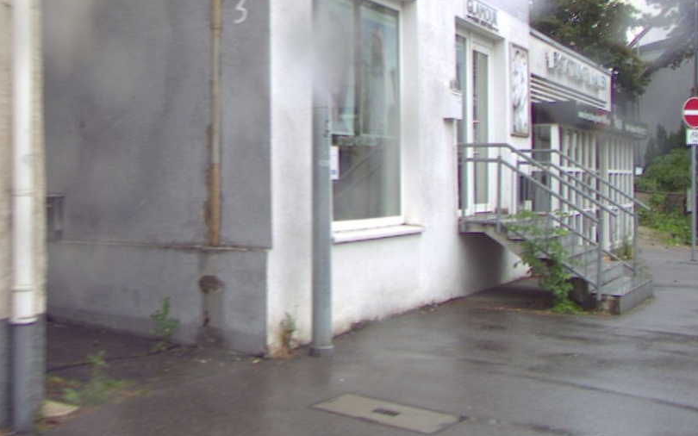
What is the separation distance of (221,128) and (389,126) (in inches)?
126

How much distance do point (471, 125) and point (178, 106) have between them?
547cm

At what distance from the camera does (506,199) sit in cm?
1265

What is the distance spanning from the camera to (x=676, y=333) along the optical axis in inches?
344

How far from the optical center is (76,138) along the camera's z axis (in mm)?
7429

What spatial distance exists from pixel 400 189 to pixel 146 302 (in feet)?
11.6

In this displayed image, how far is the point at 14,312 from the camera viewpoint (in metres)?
7.61

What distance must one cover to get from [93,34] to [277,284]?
274cm

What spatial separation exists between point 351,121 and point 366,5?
1.22 meters

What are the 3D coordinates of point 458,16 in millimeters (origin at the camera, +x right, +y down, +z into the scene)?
(1314, -2405, 11076)

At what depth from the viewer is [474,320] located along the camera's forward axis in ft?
29.6

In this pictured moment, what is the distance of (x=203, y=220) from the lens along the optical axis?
7.01 m

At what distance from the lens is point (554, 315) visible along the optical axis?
969 centimetres

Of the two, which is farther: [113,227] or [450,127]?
[450,127]

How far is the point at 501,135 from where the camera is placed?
1268 cm

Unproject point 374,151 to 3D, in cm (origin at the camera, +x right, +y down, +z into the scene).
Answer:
(23, -67, 905)

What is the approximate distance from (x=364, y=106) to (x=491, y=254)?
12.1ft

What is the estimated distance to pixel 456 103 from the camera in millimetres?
10237

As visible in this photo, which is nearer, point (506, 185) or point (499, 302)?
point (499, 302)

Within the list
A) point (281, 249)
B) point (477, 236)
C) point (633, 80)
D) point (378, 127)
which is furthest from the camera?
point (633, 80)

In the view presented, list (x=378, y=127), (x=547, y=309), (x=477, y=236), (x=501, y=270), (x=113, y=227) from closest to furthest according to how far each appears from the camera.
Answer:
(x=113, y=227) < (x=378, y=127) < (x=547, y=309) < (x=477, y=236) < (x=501, y=270)

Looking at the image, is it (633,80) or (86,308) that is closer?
(86,308)

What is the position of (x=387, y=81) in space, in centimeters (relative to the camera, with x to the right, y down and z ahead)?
(38, -140, 936)
